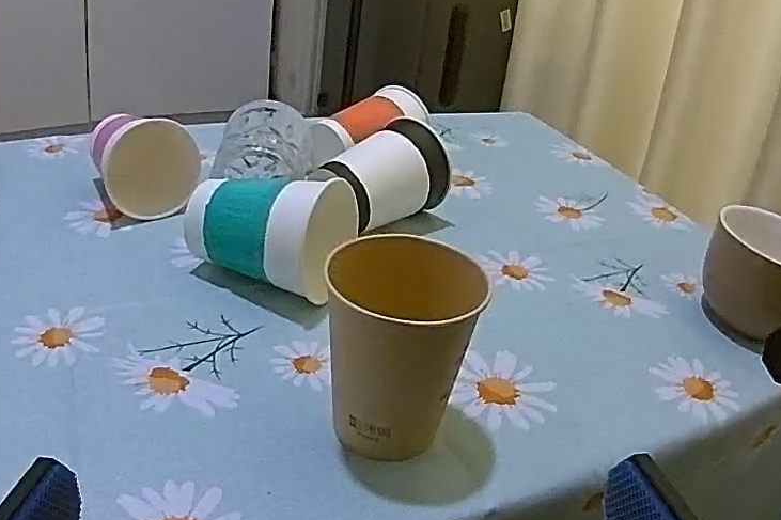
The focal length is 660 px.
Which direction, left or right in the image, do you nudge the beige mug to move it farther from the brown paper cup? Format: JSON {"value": "right"}
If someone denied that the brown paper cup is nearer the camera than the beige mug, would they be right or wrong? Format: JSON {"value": "wrong"}
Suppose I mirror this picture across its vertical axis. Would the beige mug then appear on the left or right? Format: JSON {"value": "left"}
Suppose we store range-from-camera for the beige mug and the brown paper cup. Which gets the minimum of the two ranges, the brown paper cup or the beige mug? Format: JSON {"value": "the brown paper cup"}
